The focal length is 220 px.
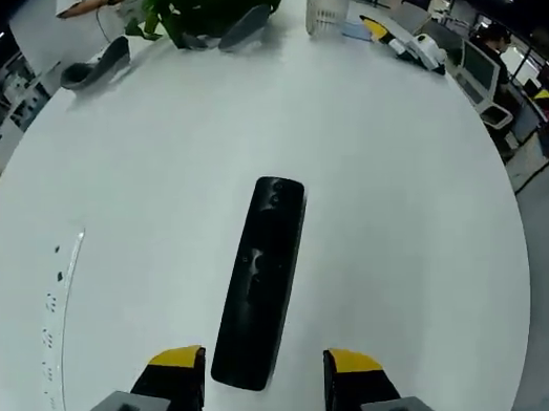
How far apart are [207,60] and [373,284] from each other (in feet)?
1.25

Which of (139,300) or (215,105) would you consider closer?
(139,300)

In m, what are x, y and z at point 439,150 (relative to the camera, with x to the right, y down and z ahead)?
(0.203, -0.077, 0.214)

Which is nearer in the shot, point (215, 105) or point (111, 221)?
point (111, 221)

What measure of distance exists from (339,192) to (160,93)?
271 millimetres

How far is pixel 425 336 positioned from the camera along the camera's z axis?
12.3 centimetres

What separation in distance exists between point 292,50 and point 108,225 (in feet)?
1.19

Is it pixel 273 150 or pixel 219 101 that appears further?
pixel 219 101

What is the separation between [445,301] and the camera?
0.443 feet

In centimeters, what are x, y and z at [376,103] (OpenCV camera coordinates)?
(13.0, -13.7, 24.4)

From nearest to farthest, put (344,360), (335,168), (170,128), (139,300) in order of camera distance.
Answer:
1. (344,360)
2. (139,300)
3. (335,168)
4. (170,128)

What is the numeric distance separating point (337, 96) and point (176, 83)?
0.720 ft

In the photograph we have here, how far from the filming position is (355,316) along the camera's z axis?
13.4 centimetres

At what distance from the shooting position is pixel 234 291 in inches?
5.15

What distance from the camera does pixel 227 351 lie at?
0.11m

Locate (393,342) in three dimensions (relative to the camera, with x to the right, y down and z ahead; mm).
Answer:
(90, 96, 123)

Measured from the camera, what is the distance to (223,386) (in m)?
0.11

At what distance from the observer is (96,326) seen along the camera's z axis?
4.74 inches

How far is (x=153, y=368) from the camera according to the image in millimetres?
63

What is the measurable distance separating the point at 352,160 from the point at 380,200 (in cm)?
4.5

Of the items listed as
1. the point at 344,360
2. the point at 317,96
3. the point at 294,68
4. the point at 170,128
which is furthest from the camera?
the point at 294,68

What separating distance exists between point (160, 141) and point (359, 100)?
237 millimetres

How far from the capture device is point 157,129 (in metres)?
0.22
